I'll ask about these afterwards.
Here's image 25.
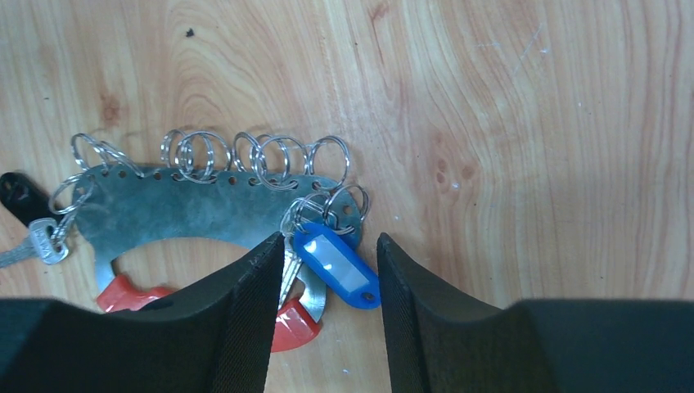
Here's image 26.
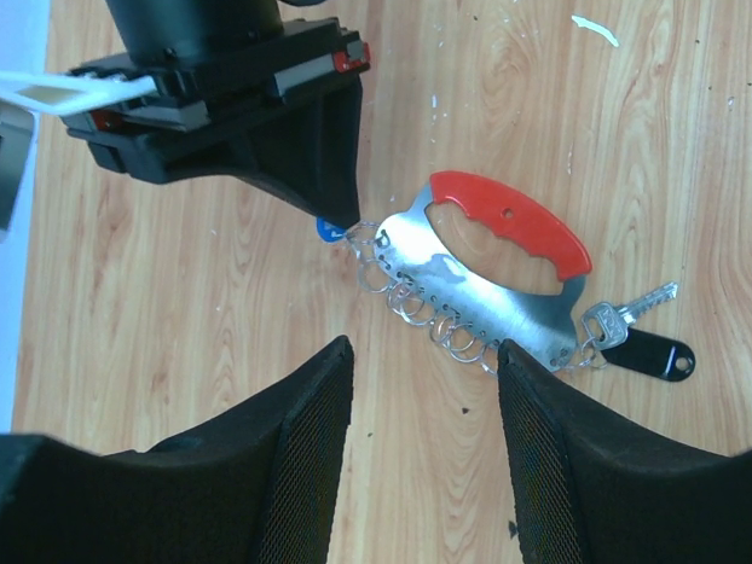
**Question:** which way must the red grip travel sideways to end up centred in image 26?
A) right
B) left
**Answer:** B

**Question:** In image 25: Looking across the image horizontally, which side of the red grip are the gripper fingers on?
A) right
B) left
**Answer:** A

